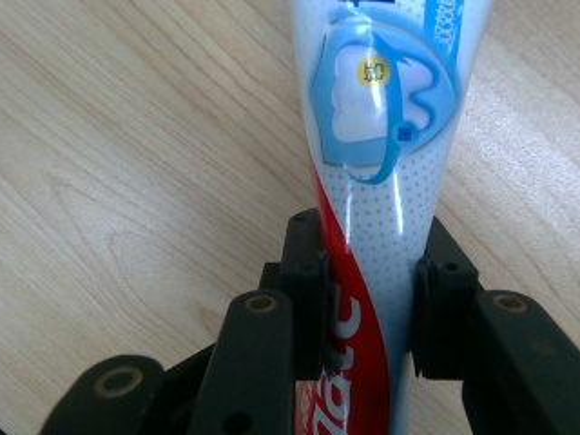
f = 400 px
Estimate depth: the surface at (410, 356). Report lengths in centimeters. Somewhere near 8.2 cm.
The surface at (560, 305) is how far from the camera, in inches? It's 4.8 in away.
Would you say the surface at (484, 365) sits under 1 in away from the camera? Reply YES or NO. NO
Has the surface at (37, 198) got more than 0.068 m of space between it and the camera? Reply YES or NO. YES
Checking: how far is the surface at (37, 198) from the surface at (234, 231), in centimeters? Around 7.6 cm.
